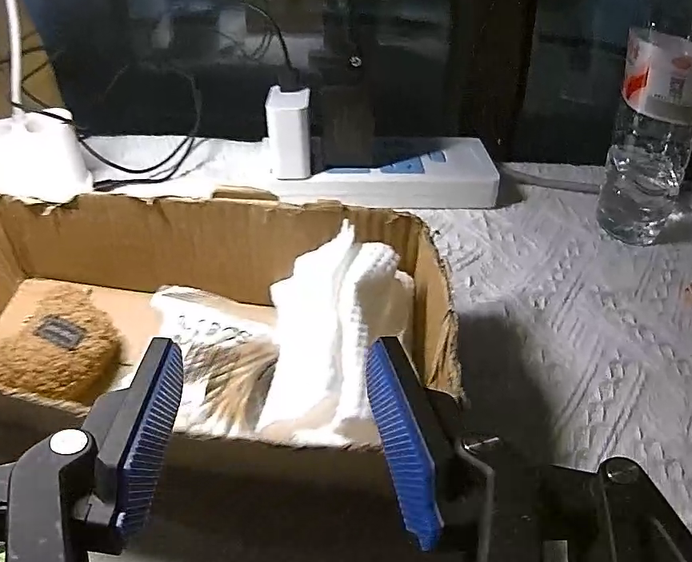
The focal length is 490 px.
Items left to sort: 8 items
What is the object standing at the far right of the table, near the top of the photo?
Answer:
It is a clear plastic bottle with a red and white label.
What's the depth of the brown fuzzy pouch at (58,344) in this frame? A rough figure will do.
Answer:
21 cm, roughly.
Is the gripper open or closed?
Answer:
It is open.
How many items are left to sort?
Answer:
There are 8 items left to sort.
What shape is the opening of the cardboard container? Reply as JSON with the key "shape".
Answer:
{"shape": "rectangular"}
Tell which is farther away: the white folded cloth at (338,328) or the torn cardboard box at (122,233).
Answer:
the torn cardboard box
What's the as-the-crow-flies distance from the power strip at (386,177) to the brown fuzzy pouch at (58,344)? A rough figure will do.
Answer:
Straight line: 25 cm.
